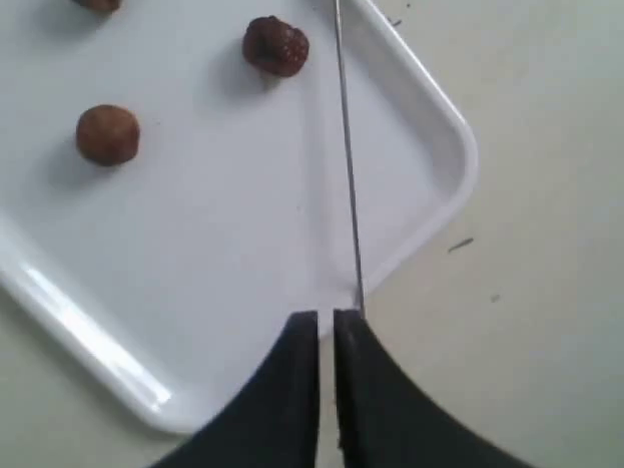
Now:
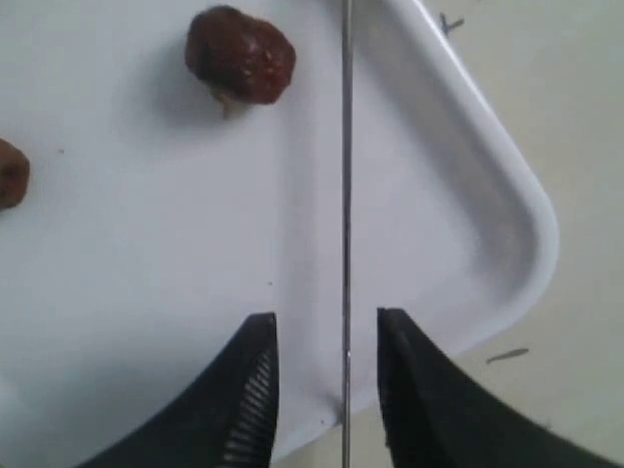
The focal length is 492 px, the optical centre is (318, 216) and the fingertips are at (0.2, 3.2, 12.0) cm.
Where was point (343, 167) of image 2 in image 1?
[340, 117]
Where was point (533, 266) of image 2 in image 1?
[463, 170]
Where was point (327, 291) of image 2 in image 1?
[340, 209]
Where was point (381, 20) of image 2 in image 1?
[358, 24]
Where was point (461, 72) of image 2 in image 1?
[407, 50]
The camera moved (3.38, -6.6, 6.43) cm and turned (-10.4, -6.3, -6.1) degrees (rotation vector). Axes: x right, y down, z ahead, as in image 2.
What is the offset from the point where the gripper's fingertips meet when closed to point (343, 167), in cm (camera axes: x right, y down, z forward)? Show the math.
Match in image 1: (340, 117)
Lens distortion: small
Corrected for the turn = (340, 117) rotated by (10.4, 6.3, 6.1) degrees = (414, 24)
Parallax in y = 24 - 167 = -143 px
Pixels from centre = 24 - 216 = -192 px
Depth = (focal length * move down - pixels from centre * move ahead) / parallax = (492 * (-6.6) - (-192) * 6.43) / (-143) = (-3247.2 - (-1234.56)) / (-143) = -2012.64 / (-143) = 14.1 cm
Right of the camera = (x - centre x) * depth / focal length = (343 - 318) * 14.1 / 492 = 0.7 cm
Down from the camera = (y - centre y) * depth / focal length = (167 - 216) * 14.1 / 492 = -1.4 cm
Offset = (right, down, depth) - fingertips = (0.7, -1.4, 14.1) - (0.2, 3.2, 12.0) = (0.5, -4.6, 2.1) cm
Between the fingers? no
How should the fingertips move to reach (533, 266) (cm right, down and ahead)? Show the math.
Match in image 1: (463, 170)
Lens distortion: small
Corrected for the turn = (463, 170) rotated by (10.4, 6.3, 6.1) degrees = (539, 94)
Parallax in y = 94 - 266 = -172 px
Pixels from centre = 94 - 216 = -122 px
Depth = (focal length * move down - pixels from centre * move ahead) / parallax = (492 * (-6.6) - (-122) * 6.43) / (-172) = (-3247.2 - (-784.46)) / (-172) = -2462.74 / (-172) = 14.3 cm
Right of the camera = (x - centre x) * depth / focal length = (533 - 318) * 14.3 / 492 = 6.2 cm
Down from the camera = (y - centre y) * depth / focal length = (266 - 216) * 14.3 / 492 = 1.5 cm
Offset = (right, down, depth) - fingertips = (6.2, 1.5, 14.3) - (0.2, 3.2, 12.0) = (6.0, -1.7, 2.3) cm
Between the fingers? no
